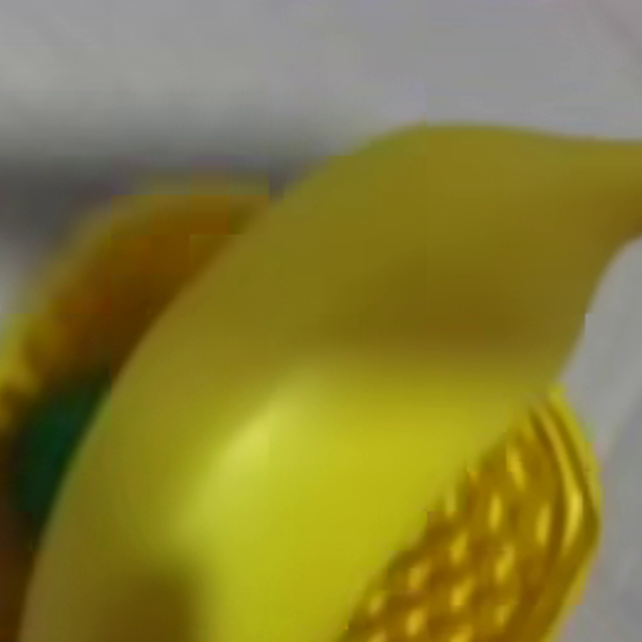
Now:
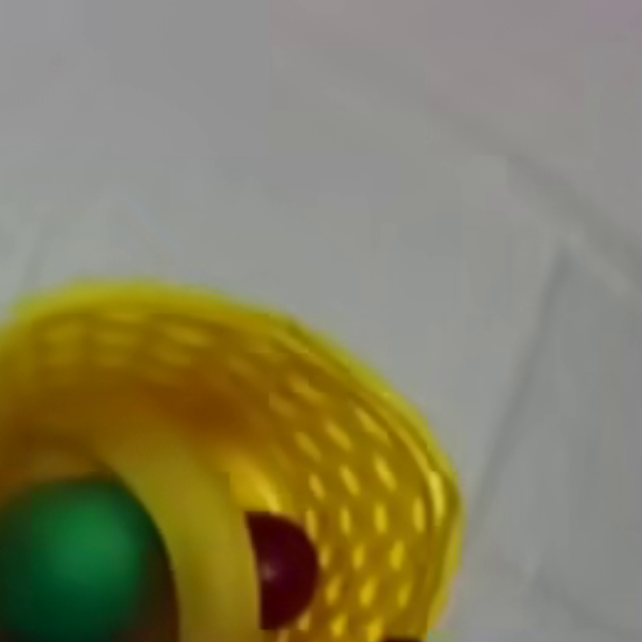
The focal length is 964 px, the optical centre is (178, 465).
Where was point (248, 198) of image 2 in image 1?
[409, 99]
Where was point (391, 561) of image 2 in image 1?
[500, 572]
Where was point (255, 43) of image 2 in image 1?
out of view
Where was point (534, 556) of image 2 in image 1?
[633, 575]
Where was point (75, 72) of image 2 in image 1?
out of view
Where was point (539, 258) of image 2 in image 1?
out of view
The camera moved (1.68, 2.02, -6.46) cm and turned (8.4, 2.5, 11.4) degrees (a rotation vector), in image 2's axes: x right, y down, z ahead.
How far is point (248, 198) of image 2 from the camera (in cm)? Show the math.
Match in image 1: (409, 99)
Lens distortion: too large to triangulate
Depth by eye ≈ 42.6 cm
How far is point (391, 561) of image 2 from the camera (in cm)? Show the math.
Match in image 1: (500, 572)
Lens distortion: too large to triangulate
Depth by eye ≈ 34.1 cm
